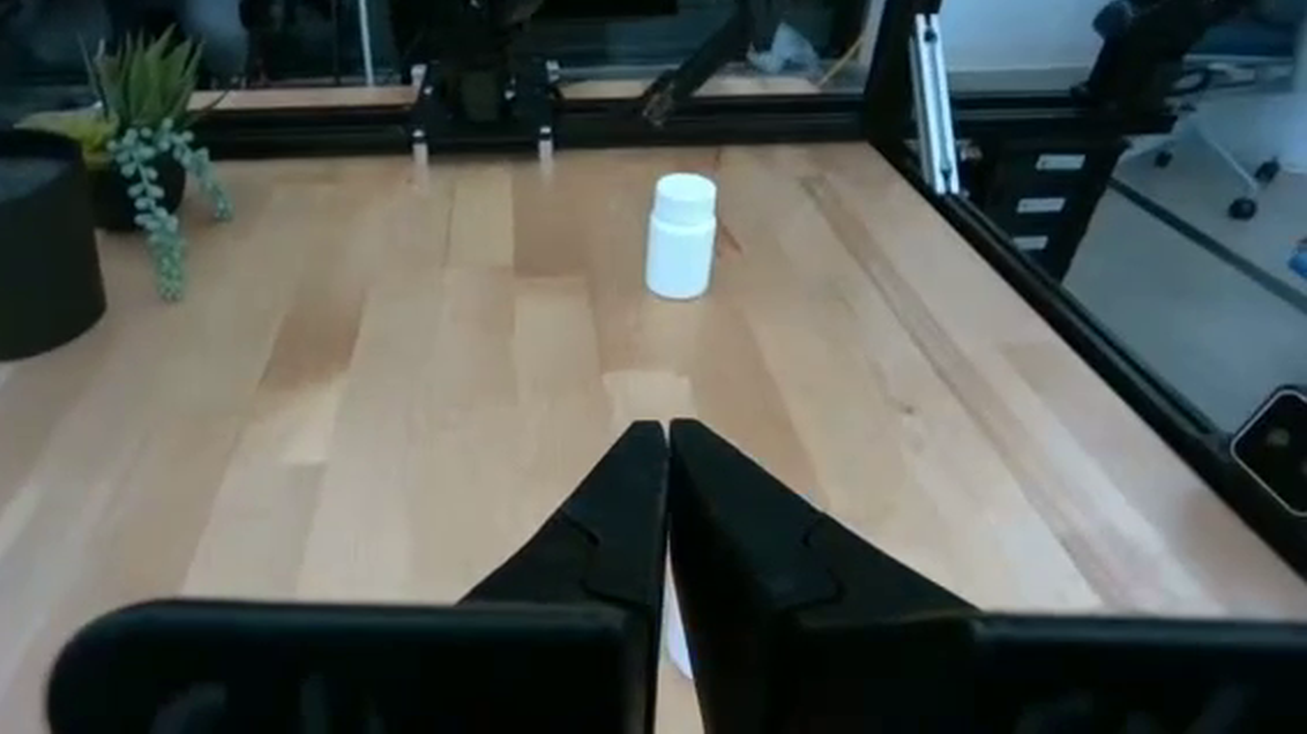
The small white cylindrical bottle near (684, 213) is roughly 3.9 centimeters across.
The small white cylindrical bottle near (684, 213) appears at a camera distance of 43.6 centimeters.
